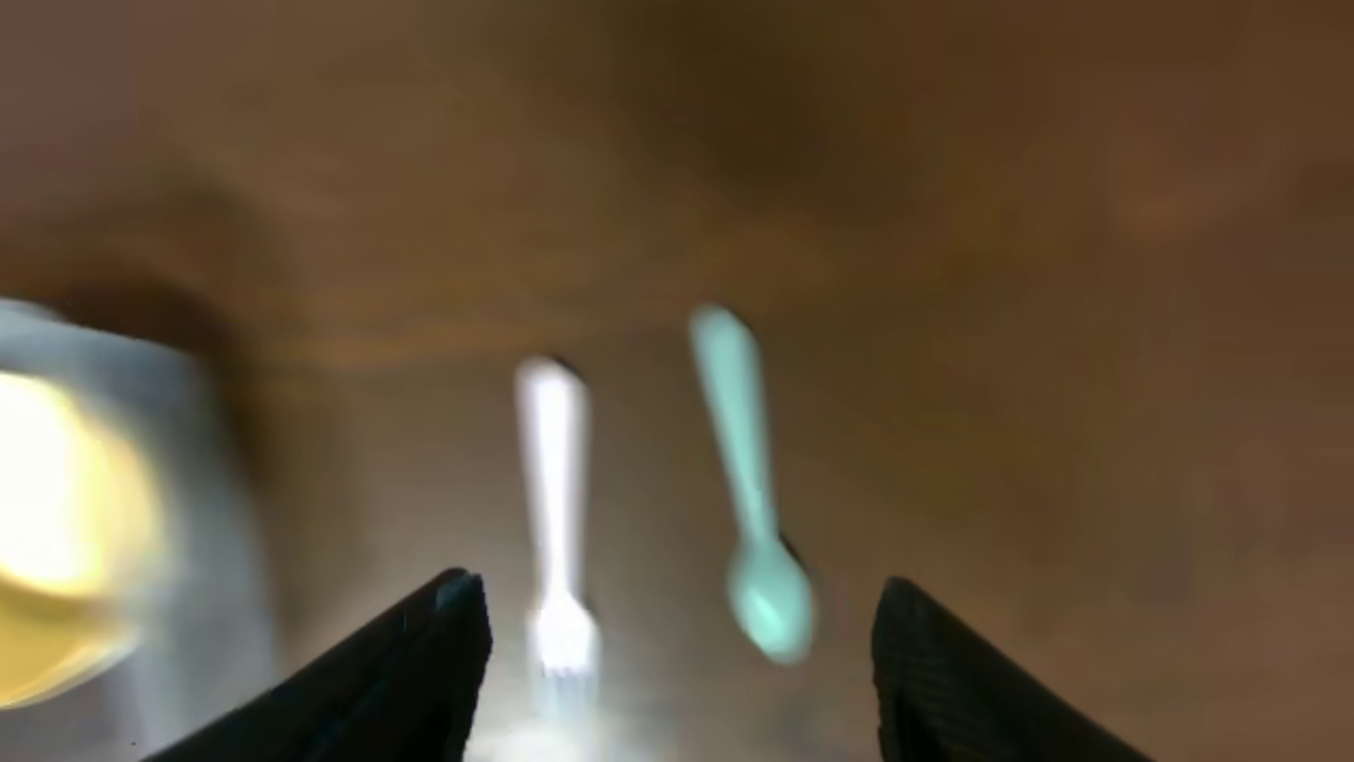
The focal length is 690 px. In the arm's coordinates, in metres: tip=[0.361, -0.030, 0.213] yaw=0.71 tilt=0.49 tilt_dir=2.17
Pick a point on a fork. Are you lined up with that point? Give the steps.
Fork: pixel (555, 509)
Where the gripper would land: (644, 483)
Error right in the image ≈ -0.041 m
Error up in the image ≈ -0.012 m
Image right, in the arm's axes = (cos(yaw), sin(yaw)) = (cos(0.71), sin(0.71)) = (0.758, 0.652)
Image up, in the arm's axes = (-sin(yaw), cos(yaw)) = (-0.652, 0.758)
Move = error right * image right + error up * image up = -0.041 * (0.758, 0.652) + (-0.012) * (-0.652, 0.758) = (-0.023, -0.036) m
New position = tip + move = (0.361, -0.030) + (-0.023, -0.036) = (0.338, -0.066) m
Length of the move = sqrt((-0.023)^2 + (-0.036)^2) = 0.043 m
Lined up (within 0.02 m)? 0.043 >= 0.02, so no
